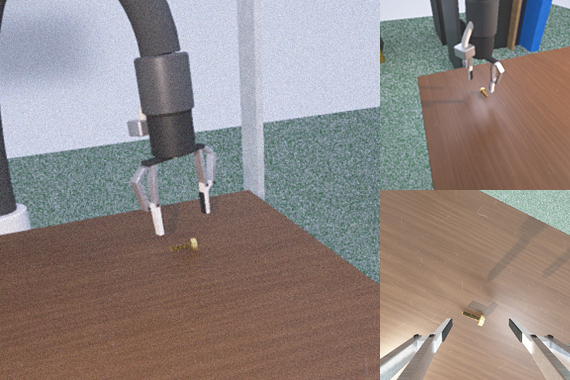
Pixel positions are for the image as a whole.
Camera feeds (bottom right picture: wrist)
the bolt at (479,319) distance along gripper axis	3.2 cm.
